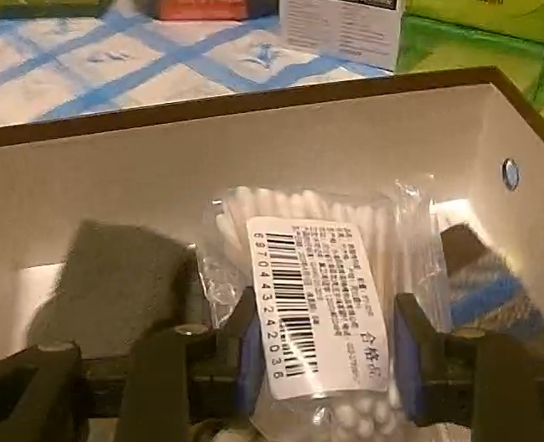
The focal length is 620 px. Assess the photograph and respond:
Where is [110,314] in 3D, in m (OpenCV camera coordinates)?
(-0.067, 0.040, 0.253)

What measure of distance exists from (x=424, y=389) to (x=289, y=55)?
554 mm

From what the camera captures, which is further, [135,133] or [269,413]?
[135,133]

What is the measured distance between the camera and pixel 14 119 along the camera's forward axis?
1.810 ft

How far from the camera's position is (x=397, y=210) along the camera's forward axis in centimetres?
17.3

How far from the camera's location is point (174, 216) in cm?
40.8

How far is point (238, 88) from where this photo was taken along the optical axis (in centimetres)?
57.8

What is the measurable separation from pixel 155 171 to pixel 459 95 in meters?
0.199

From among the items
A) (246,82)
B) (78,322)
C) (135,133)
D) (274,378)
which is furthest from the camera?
(246,82)

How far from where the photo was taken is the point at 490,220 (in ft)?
1.388

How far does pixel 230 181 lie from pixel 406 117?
0.119m

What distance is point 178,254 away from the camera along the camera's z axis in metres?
0.292

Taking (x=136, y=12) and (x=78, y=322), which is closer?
(x=78, y=322)

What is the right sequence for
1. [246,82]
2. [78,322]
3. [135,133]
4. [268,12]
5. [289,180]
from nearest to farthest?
[78,322]
[135,133]
[289,180]
[246,82]
[268,12]

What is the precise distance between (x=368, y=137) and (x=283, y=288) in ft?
0.871

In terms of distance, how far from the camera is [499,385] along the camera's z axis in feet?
0.286

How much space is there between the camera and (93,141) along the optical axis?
354 millimetres

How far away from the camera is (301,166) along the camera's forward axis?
0.399m

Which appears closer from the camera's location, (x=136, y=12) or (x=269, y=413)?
(x=269, y=413)

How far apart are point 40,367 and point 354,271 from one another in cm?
8.2

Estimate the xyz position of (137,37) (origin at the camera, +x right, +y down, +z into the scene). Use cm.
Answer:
(-15.2, -20.0, 66.1)

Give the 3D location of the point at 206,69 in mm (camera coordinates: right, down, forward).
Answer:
(-67, -149, 605)

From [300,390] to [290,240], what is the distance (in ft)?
0.125
